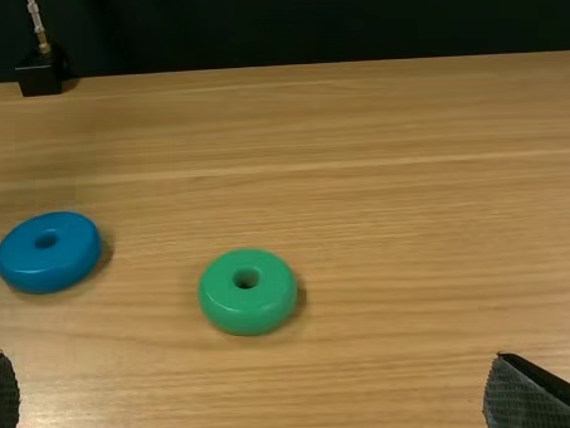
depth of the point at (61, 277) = 29.8 centimeters
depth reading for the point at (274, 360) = 26.7 centimeters
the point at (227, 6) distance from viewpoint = 66.1 centimeters
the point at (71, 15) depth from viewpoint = 66.0 centimeters
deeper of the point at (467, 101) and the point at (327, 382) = the point at (467, 101)
